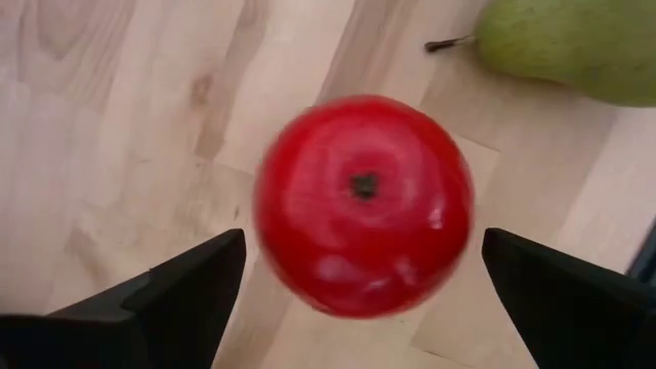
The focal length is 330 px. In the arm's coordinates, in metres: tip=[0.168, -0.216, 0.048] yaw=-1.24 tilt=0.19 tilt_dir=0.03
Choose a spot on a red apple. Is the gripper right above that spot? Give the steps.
Red apple: pixel (364, 206)
Going straight down, the gripper lands at: (361, 245)
Error right in the picture ≈ -0.002 m
Error up in the picture ≈ 0.018 m
Picture right, in the arm's axes = (cos(yaw), sin(yaw)) = (cos(-1.24), sin(-1.24)) = (0.325, -0.946)
Picture up, in the arm's axes = (-sin(yaw), cos(yaw)) = (0.946, 0.325)
Move = error right × picture right + error up × picture up = -0.002 × (0.325, -0.946) + 0.018 × (0.946, 0.325) = (0.016, 0.008) m
New position = tip + move = (0.168, -0.216) + (0.016, 0.008) = (0.184, -0.208) m
Distance to move = √(0.016² + 0.008²) = 0.018 m
Lined up (within 0.02 m)? 0.018 < 0.02, so yes
